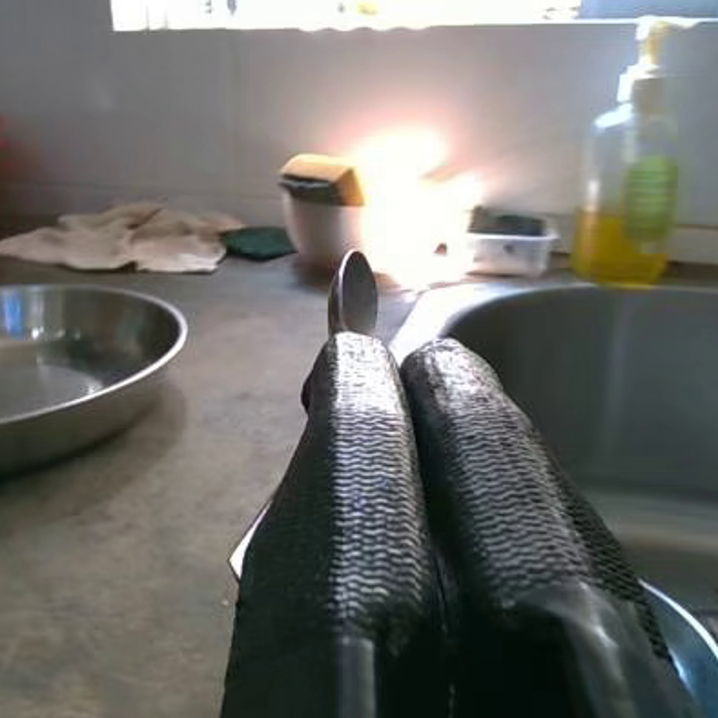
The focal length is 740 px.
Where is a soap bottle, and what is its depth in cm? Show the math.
Pixel: (625, 219)
Endpoints: (616, 283), (654, 19)
Span in pixels = sqrt((654 - 616)^2 + (283 - 19)^2) = 267 px
Real span ≈ 18.7 cm
Depth = focal length * real span / span in pixels = 740 * 18.7 / 267 = 51.8 cm
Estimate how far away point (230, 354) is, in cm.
41.6
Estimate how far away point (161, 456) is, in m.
0.31
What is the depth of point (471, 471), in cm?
6.7
